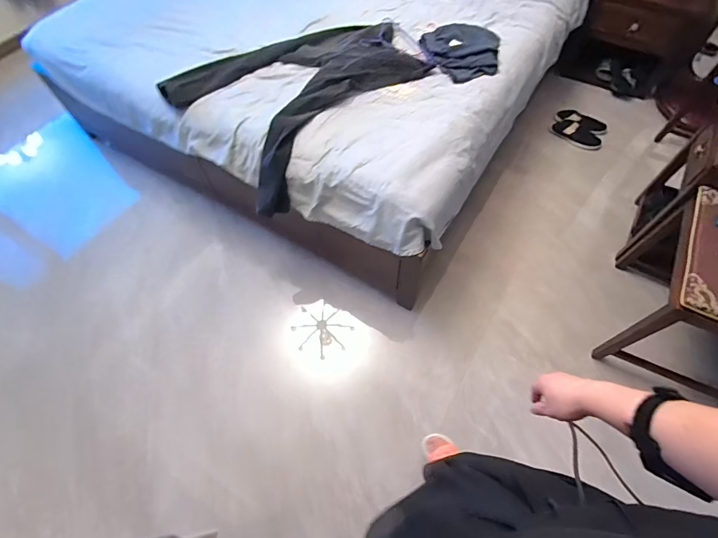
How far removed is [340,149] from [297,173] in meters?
0.162

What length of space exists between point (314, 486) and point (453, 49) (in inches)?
64.45

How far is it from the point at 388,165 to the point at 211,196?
95.5cm

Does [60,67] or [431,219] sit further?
[60,67]

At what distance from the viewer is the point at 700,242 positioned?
3.568ft

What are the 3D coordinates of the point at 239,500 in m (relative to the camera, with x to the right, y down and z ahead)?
(-0.384, 0.743, 1.180)

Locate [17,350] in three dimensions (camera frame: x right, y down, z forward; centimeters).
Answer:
(-124.6, 29.9, 134.1)

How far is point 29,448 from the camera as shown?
122.5 centimetres

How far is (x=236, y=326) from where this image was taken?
1.482 m

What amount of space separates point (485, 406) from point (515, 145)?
1469 mm

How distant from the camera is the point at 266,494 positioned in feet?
3.923

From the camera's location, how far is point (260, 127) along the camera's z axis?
1.237 metres

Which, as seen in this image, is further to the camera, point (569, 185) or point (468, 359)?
point (569, 185)

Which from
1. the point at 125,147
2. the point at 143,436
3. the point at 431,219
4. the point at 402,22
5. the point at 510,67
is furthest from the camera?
the point at 125,147

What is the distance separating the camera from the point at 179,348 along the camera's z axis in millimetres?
1445

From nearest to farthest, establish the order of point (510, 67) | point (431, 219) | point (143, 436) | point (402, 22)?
point (431, 219)
point (143, 436)
point (510, 67)
point (402, 22)

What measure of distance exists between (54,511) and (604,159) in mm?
2901

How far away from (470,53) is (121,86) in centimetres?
132.4

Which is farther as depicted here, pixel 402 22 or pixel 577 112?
pixel 577 112

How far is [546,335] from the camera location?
141.9 cm

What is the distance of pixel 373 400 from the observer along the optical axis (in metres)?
1.354

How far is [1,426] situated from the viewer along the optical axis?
1227mm

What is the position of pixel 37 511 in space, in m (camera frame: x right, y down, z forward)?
(-1.015, 0.768, 1.161)
